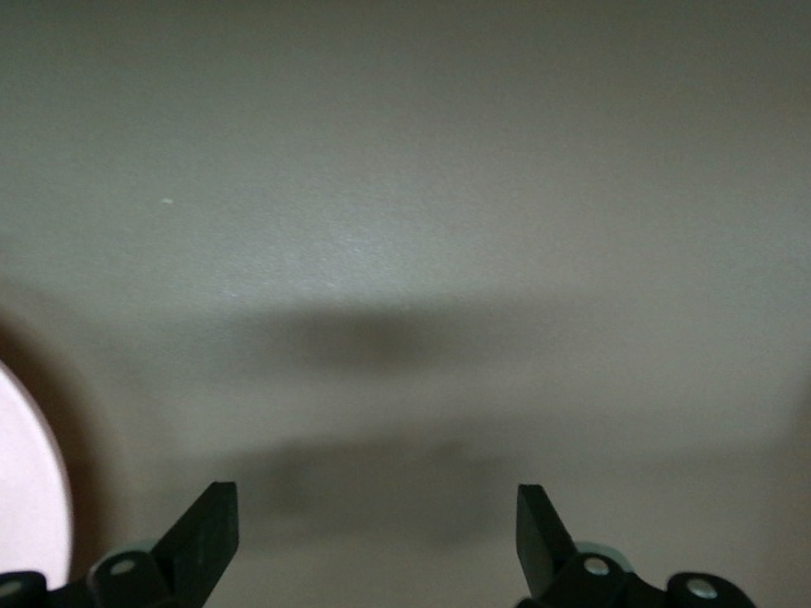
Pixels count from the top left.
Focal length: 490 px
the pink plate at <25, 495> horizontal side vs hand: left
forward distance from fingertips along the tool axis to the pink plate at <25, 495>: 0.023 m
